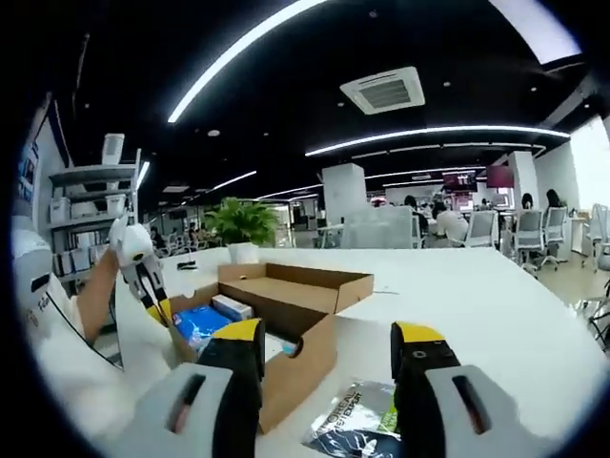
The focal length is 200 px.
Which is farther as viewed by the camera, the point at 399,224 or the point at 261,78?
the point at 261,78

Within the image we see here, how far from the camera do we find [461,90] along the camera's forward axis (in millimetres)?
1744

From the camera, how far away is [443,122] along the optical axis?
275.6 centimetres

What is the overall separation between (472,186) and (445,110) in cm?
134.7

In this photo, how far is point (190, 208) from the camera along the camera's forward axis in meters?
4.74

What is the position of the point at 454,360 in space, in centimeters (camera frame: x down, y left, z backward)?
(5.3, -5.5, -5.7)

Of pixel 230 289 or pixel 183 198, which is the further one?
pixel 183 198

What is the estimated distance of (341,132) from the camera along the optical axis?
3474mm

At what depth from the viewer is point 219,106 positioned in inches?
86.47

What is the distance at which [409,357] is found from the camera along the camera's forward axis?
0.225ft

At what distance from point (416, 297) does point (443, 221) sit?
2455mm

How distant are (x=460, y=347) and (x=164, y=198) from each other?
6.25m

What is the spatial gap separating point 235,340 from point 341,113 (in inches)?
132.87

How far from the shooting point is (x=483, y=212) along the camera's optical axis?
1880 millimetres

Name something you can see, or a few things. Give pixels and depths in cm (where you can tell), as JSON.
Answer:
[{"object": "dark soft pouch", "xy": [353, 434]}, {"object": "potted plant", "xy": [243, 224], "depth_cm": 85.9}, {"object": "box", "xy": [300, 358], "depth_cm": 18.2}]

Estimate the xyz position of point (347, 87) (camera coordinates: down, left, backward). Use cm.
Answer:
(-172.9, -31.2, -192.9)

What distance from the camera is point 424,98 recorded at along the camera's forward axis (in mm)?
2159

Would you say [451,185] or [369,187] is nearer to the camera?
[451,185]
